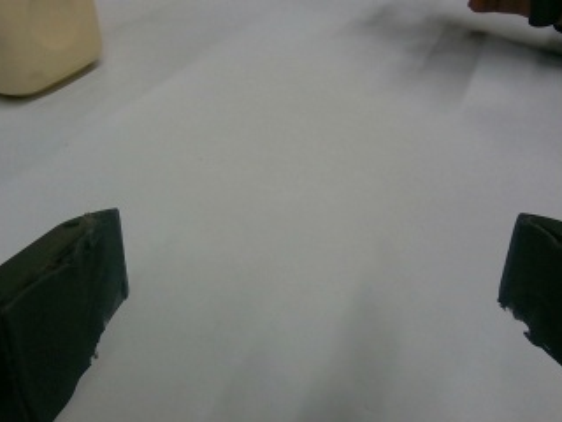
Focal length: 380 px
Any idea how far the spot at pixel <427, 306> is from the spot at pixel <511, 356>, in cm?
3.7 cm
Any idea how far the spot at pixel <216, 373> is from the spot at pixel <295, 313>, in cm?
3.9 cm
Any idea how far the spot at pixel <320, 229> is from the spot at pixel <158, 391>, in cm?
10.0 cm
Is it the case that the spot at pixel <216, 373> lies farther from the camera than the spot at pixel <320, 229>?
No
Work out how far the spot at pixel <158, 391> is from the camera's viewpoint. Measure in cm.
13.2 cm
